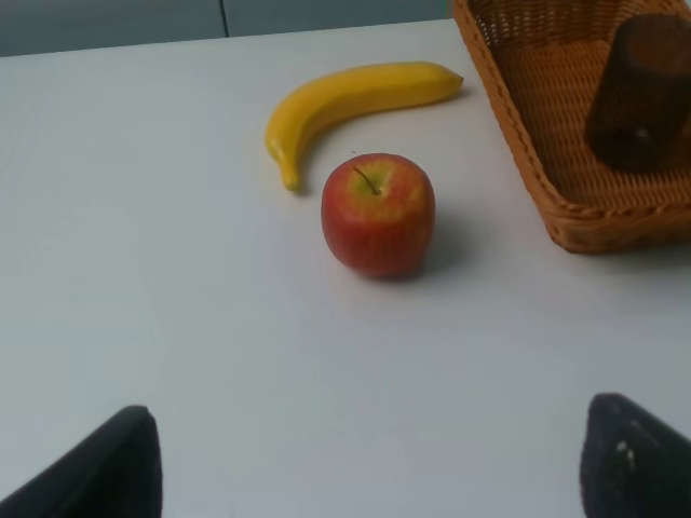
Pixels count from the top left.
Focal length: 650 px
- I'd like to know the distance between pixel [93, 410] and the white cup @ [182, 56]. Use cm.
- I can't tell, because I don't see any white cup.
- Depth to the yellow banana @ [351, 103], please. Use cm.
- 54.8 centimetres
